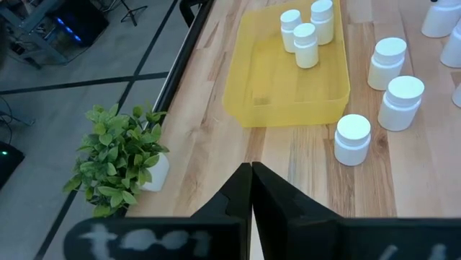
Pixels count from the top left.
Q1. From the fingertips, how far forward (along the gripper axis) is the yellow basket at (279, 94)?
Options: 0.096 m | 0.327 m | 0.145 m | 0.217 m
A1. 0.327 m

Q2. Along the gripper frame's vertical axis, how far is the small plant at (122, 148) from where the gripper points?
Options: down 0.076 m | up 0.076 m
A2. down 0.076 m

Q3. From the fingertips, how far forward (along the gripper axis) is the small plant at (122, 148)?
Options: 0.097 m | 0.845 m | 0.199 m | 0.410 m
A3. 0.199 m

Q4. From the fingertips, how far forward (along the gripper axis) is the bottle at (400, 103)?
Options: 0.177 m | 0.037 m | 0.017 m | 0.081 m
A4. 0.177 m

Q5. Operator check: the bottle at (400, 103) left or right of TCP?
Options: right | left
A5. right

